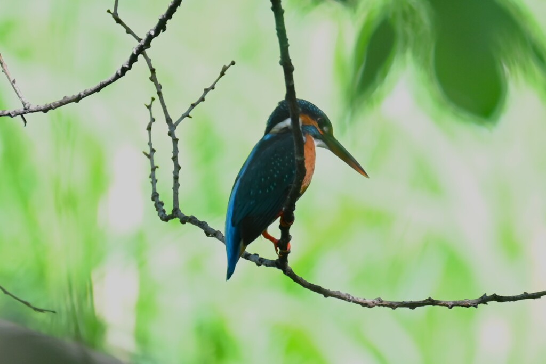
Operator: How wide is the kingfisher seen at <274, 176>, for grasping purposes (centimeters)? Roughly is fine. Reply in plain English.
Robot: The kingfisher seen at <274, 176> is roughly 5 cm across.
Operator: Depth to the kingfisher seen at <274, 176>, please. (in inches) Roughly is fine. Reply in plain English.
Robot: The distance between the lens and the kingfisher seen at <274, 176> is 25 in.
